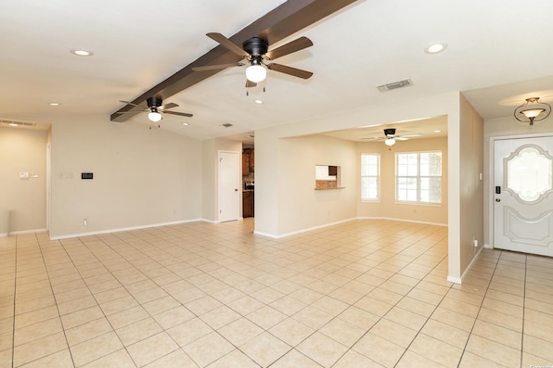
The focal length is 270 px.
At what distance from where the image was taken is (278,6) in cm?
208

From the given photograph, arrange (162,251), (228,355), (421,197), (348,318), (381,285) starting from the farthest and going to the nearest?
(421,197)
(162,251)
(381,285)
(348,318)
(228,355)

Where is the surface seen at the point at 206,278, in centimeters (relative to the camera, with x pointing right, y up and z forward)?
(-97, -130, 372)

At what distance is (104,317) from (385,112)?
4392mm

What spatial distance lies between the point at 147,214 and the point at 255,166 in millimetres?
3289

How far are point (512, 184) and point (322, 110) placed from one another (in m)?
3.84

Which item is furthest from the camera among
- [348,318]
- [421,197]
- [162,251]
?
[421,197]

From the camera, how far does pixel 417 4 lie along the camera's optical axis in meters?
2.01

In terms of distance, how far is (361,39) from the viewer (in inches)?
98.4

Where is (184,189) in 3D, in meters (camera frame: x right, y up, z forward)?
(-2.73, -0.16, 7.89)

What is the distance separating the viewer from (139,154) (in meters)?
6.97

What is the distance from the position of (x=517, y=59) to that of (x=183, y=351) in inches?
159

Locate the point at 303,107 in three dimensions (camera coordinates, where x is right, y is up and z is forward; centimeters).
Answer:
(46, 130, 456)

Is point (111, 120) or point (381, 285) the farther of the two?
point (111, 120)

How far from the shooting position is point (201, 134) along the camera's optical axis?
758cm

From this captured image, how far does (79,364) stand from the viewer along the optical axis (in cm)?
203

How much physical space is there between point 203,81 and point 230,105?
1.21 meters

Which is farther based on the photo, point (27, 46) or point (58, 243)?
point (58, 243)

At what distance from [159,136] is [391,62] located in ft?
20.6

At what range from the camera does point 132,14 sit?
2072 millimetres

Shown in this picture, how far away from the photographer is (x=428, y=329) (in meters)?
2.53

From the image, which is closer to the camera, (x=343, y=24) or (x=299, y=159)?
(x=343, y=24)

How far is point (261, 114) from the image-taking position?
17.1ft
